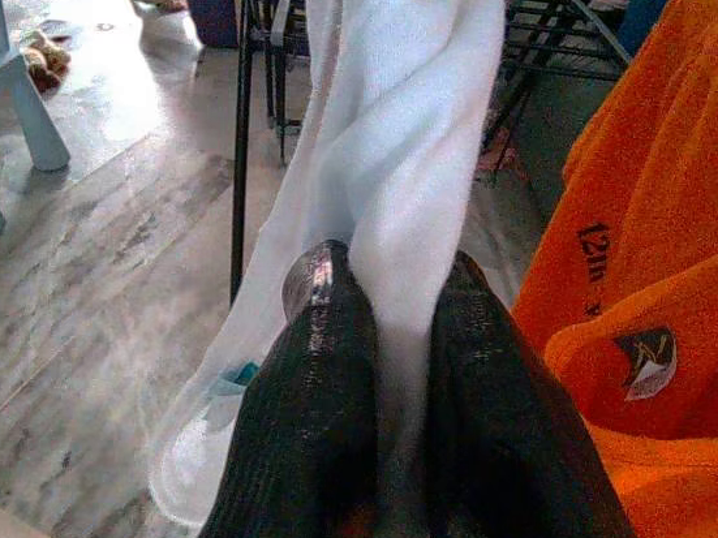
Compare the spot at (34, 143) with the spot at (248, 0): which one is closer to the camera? The spot at (248, 0).
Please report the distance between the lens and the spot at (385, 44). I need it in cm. Roughly 7.9 cm.
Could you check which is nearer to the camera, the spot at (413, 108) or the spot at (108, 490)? The spot at (413, 108).
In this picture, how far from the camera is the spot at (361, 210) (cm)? Roughly 7.9 cm.
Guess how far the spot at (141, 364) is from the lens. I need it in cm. Roughly 88.9 cm.
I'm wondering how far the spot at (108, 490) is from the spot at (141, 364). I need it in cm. Roughly 20.4 cm.
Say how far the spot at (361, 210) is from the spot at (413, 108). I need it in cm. Roughly 1.6 cm.
